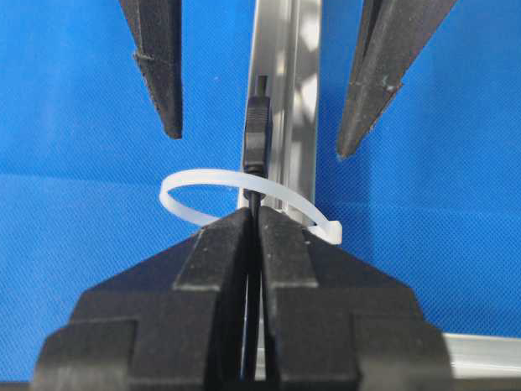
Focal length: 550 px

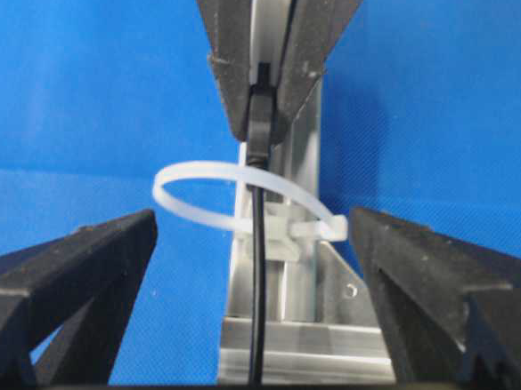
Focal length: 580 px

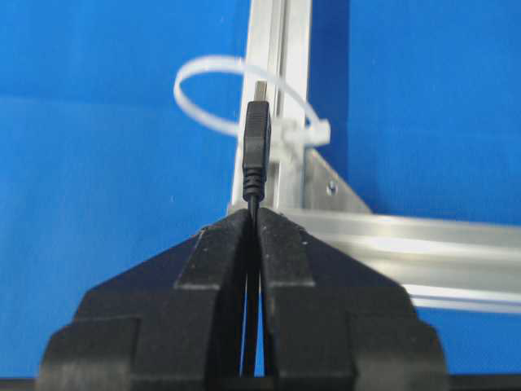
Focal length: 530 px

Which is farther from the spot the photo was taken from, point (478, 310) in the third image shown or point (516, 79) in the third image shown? point (516, 79) in the third image shown
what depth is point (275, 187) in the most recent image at about 21.9 cm
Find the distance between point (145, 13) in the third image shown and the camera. about 28.8 cm
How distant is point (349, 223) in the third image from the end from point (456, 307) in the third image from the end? about 5.5 cm
